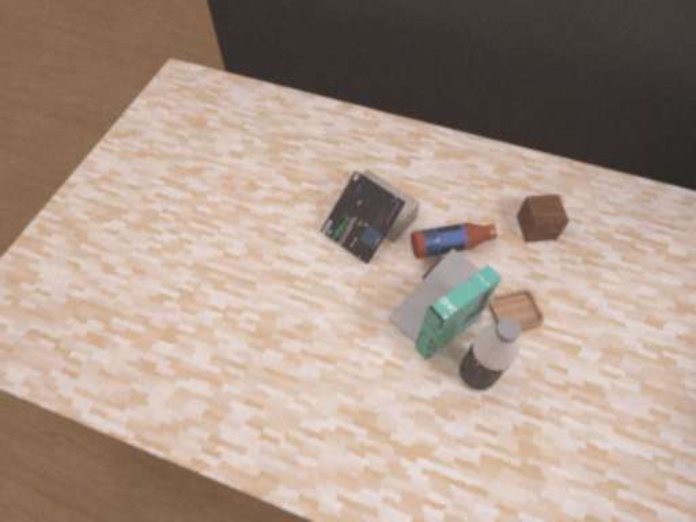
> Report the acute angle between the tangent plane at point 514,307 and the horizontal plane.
0°.
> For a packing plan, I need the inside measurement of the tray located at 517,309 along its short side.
5.8 centimetres.
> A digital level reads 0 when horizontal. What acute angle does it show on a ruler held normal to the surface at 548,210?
90°.
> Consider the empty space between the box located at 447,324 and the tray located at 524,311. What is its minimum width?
2.8 centimetres.
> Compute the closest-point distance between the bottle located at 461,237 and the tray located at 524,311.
9.7 centimetres.
